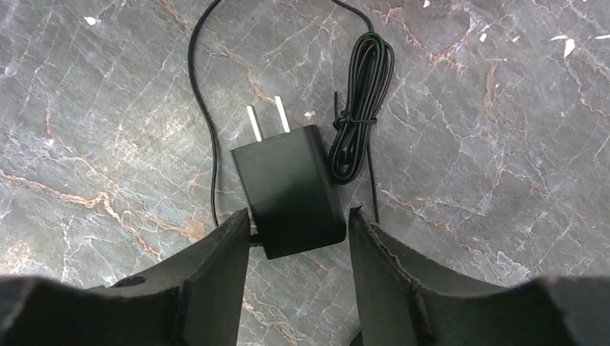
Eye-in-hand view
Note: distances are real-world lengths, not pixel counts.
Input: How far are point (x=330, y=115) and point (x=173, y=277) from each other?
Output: 10.6cm
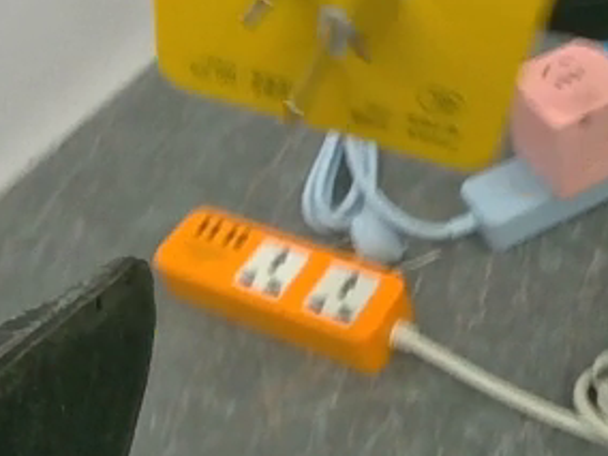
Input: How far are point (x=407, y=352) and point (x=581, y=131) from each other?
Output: 15.7cm
